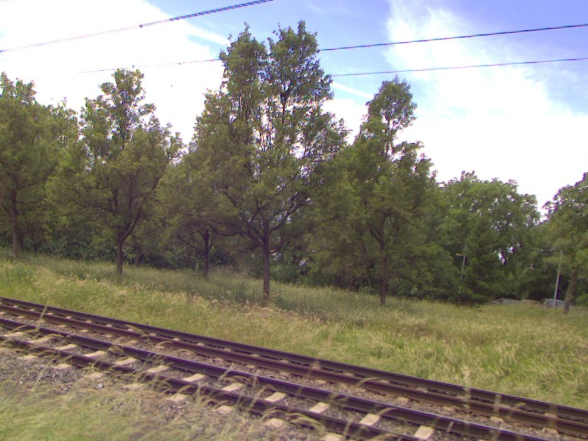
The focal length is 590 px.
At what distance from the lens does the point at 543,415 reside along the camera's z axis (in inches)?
337

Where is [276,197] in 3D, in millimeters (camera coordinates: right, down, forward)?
(-668, -737, 20263)

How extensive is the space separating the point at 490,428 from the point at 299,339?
7.22 meters

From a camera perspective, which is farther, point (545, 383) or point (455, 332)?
point (455, 332)

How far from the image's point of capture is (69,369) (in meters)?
7.49

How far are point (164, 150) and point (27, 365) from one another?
20303mm

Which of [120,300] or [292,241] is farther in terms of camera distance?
[292,241]

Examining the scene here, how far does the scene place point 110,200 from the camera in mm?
24186

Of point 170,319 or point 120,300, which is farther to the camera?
point 120,300

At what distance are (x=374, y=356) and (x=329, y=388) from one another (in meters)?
5.65

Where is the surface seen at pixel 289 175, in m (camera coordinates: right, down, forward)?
(-0.21, -1.50, 20.85)

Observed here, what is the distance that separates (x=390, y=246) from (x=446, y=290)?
19207 millimetres

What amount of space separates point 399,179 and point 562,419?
1947cm

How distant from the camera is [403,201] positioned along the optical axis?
27.0m

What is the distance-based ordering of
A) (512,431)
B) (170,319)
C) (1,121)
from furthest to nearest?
(1,121) > (170,319) > (512,431)

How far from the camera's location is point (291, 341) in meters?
15.7

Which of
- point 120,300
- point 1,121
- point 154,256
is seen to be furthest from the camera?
point 154,256

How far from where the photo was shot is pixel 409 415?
24.7ft

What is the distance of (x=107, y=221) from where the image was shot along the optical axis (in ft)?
81.3

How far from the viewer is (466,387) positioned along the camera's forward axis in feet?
34.1

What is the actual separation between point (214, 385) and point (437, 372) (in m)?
6.46

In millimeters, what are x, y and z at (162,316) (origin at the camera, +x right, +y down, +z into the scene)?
(-4118, 2880, 17884)

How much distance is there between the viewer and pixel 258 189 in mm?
19935
